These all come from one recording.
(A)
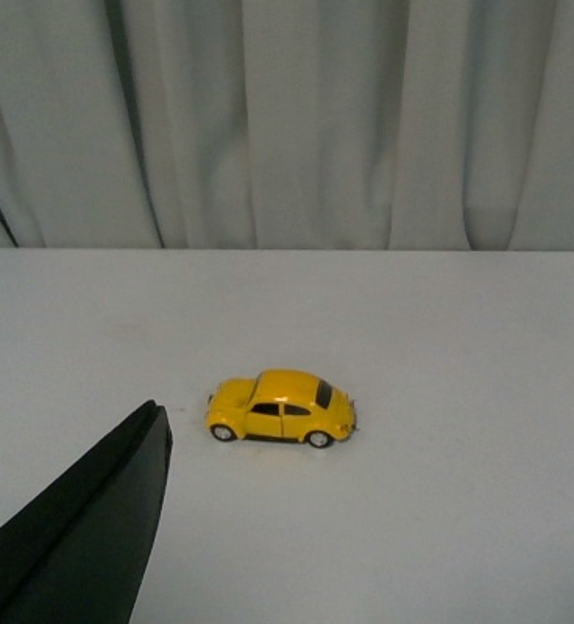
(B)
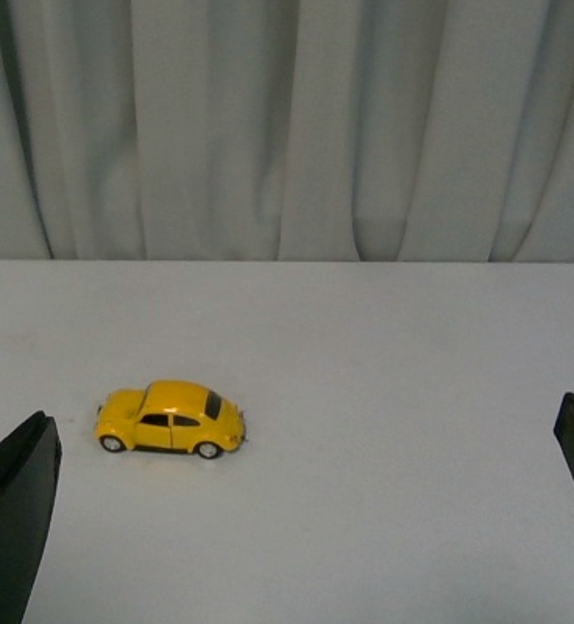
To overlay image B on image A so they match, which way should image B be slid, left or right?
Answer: right
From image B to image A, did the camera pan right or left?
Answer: left
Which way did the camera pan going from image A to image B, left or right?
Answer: right
